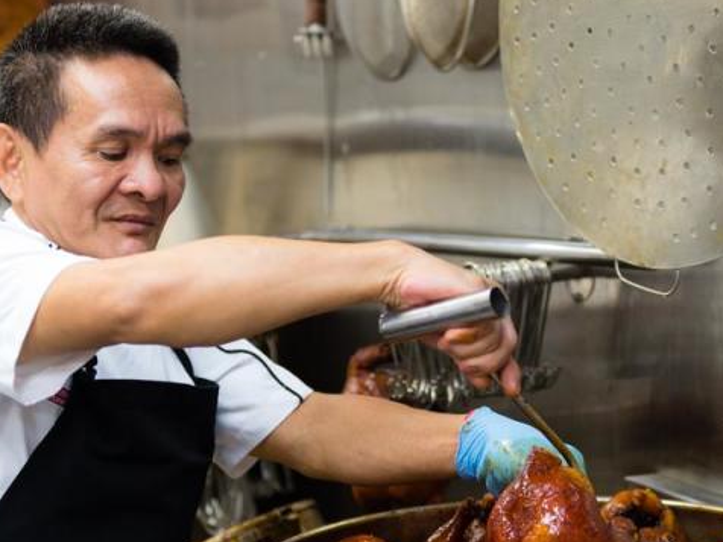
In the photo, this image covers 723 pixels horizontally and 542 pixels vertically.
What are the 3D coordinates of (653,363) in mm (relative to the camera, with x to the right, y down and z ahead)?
(426, 135, 2064)

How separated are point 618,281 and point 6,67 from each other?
93cm

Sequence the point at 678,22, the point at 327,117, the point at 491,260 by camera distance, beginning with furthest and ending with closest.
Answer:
the point at 327,117 → the point at 491,260 → the point at 678,22

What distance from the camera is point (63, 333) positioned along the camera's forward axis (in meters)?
1.44

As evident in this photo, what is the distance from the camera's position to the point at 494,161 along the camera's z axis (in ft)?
8.00

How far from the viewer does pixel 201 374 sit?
1875 mm

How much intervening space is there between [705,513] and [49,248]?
82 centimetres

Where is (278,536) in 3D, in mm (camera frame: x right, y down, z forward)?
(-128, 412, 2216)

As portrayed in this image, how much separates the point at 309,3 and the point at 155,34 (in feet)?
3.97

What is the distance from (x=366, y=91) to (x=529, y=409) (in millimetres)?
1439

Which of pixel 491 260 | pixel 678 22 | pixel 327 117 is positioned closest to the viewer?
pixel 678 22

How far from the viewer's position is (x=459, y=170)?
8.41ft

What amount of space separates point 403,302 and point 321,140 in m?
1.71

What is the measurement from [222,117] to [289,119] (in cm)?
40

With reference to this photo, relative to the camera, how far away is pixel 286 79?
3221 mm

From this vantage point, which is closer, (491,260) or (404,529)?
(404,529)

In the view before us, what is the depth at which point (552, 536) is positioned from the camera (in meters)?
1.40

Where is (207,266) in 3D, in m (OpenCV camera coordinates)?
(-0.15, 0.00, 1.40)

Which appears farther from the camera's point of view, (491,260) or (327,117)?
(327,117)

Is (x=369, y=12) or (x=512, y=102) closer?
(x=512, y=102)

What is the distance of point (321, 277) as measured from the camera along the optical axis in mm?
1401

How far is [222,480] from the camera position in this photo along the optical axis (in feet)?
9.34

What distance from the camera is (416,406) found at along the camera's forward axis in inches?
82.5
